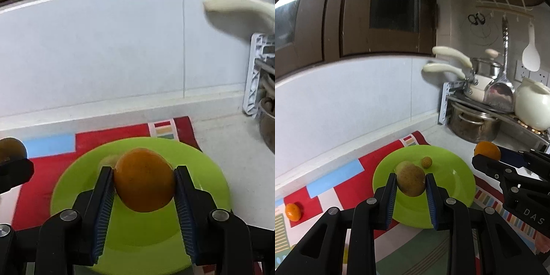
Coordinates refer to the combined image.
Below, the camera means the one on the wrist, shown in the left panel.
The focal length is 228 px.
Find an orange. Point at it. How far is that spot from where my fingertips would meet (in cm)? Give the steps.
Where the fingertips would meet: at (145, 174), depth ≈ 12.9 cm
Orange: at (145, 180), depth ≈ 10.2 cm
Forward = object depth − fingertip depth = 10.2 − 12.9 = -2.7 cm
Right of the fingertips ≈ 0.0 cm
Down from the fingertips ≈ -0.5 cm
Distance = √(forward² + right² + down²) = √((-2.7)² + 0.0² + (-0.5)²) = 2.7 cm
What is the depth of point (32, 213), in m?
0.257
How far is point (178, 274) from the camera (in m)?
0.186
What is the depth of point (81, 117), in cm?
37.8
